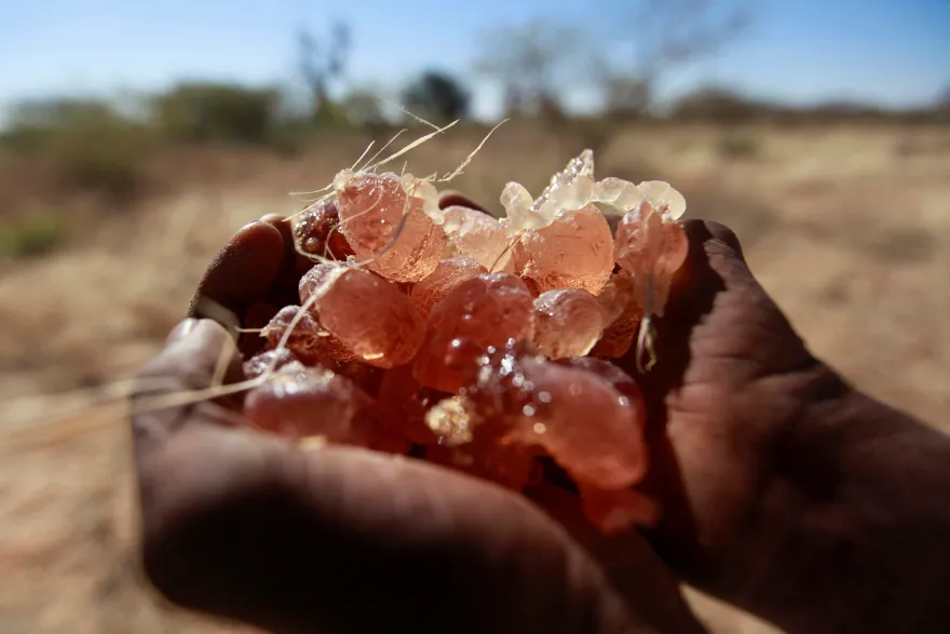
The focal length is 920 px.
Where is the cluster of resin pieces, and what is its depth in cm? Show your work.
Pixel: (477, 329)
Endpoints: (263, 333), (662, 313)
Apparent size = √((662 - 263)² + (333 - 313)²) = 400 px
Actual size ≈ 9.2 cm
Depth = focal length × actual size / apparent size = 920 × 9.2 / 400 = 21.2 cm
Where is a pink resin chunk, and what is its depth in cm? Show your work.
Pixel: (566, 417)
Endpoints: (484, 372), (646, 464)
Apparent size = √((646 - 484)² + (464 - 372)²) = 186 px
Actual size ≈ 3.7 cm
Depth = focal length × actual size / apparent size = 920 × 3.7 / 186 = 18.3 cm
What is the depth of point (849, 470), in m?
0.203
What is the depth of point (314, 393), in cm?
18.0
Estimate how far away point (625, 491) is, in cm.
18.3
